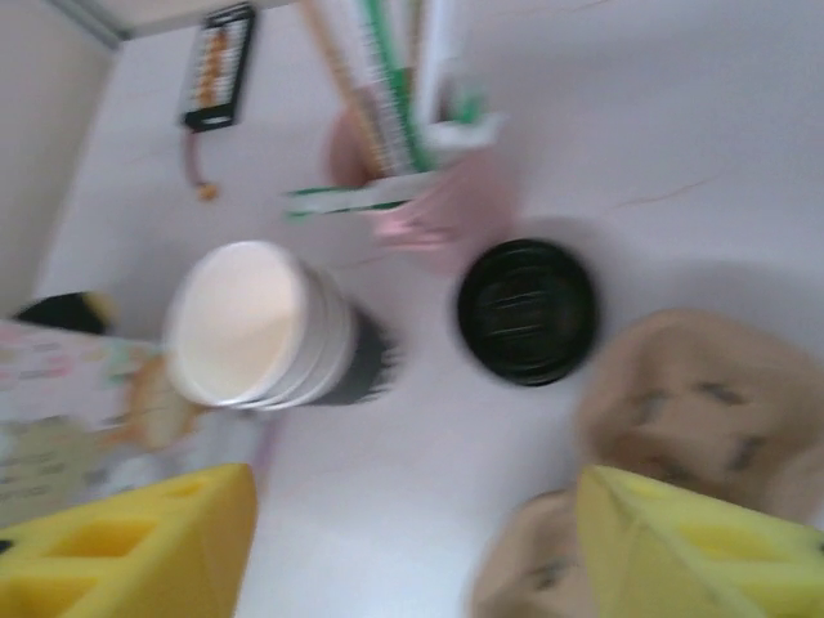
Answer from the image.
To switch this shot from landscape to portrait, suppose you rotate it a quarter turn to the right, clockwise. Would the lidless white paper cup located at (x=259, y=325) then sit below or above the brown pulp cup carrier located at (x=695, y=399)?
Above.
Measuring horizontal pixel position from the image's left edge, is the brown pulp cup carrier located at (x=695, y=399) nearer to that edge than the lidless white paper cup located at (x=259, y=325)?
No.
